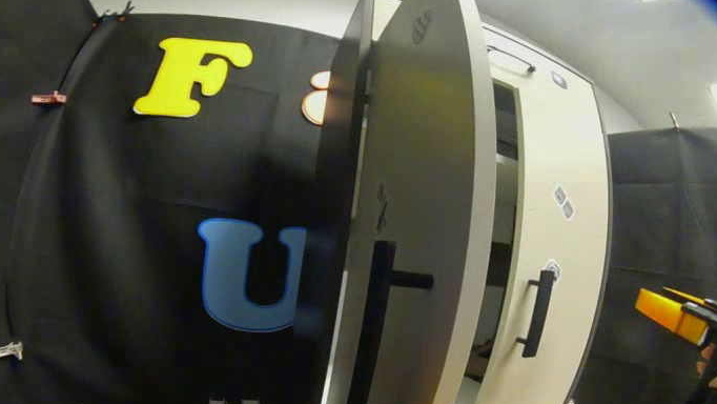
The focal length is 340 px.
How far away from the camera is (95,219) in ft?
2.025

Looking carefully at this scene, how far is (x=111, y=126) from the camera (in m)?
0.656

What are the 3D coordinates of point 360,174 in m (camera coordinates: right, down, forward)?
(0.003, -0.044, 0.457)

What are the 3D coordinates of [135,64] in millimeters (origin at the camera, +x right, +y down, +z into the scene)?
(-567, -465, 698)

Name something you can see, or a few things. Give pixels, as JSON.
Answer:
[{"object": "black bar handle", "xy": [372, 331]}]

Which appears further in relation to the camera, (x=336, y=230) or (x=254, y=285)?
(x=254, y=285)

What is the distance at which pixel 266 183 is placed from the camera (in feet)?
2.795

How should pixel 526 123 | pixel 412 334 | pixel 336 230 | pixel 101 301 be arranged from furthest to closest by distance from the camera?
pixel 101 301, pixel 526 123, pixel 336 230, pixel 412 334

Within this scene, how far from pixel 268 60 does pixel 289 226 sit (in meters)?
0.568

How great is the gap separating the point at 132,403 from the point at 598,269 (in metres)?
1.184

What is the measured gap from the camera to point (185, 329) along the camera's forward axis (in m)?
0.708

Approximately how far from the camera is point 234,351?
0.758 meters

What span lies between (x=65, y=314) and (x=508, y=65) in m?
1.140

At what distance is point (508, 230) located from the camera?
783 millimetres

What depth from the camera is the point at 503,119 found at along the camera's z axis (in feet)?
2.217

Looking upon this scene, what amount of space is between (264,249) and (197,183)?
0.261 meters

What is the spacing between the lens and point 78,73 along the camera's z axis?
59.4 cm

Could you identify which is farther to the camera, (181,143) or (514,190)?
(181,143)
